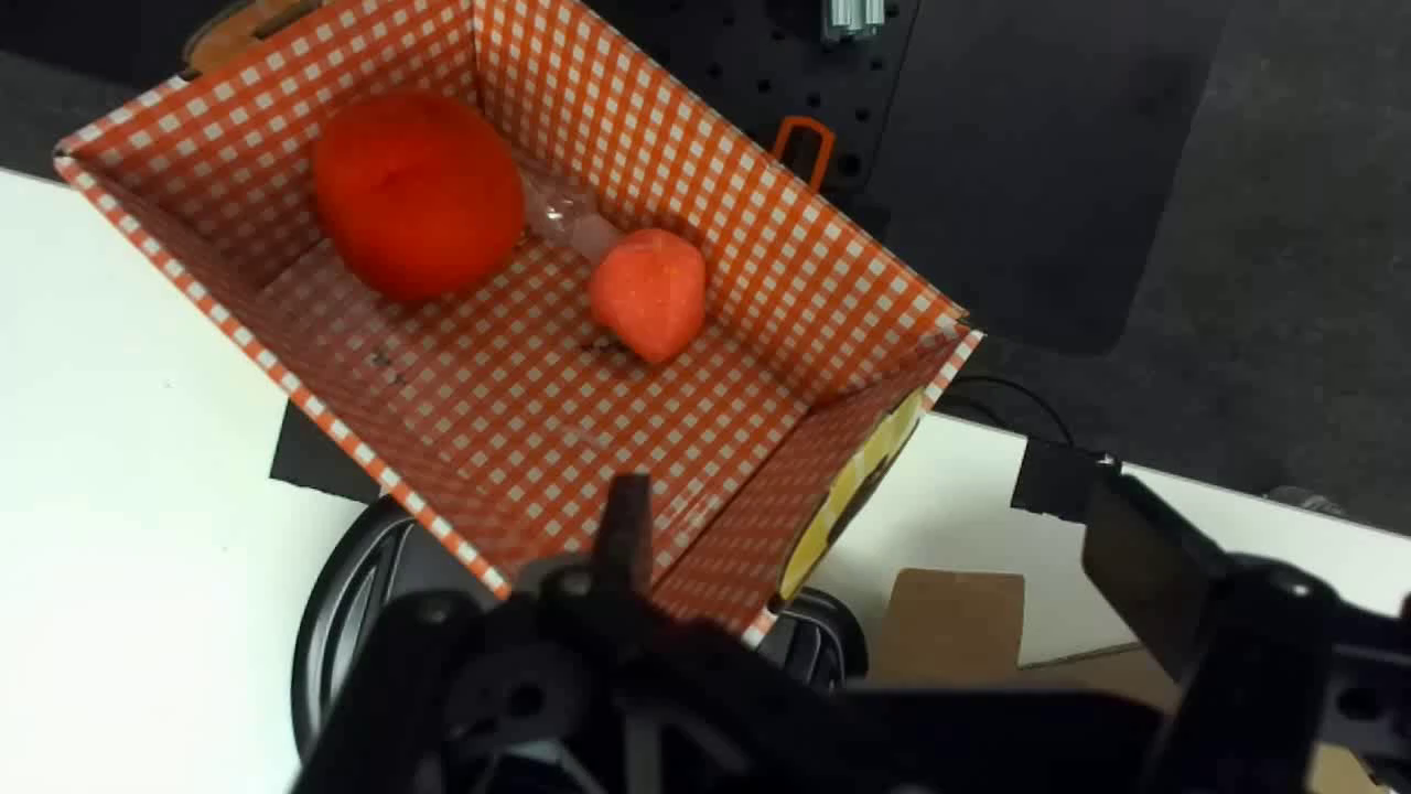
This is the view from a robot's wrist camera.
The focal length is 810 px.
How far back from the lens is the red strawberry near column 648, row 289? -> 0.328 metres
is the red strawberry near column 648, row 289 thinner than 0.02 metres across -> nope
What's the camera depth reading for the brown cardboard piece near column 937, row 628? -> 0.343 metres
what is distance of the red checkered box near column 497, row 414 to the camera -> 0.344 metres
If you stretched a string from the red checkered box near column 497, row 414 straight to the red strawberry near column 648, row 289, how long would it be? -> 0.084 metres
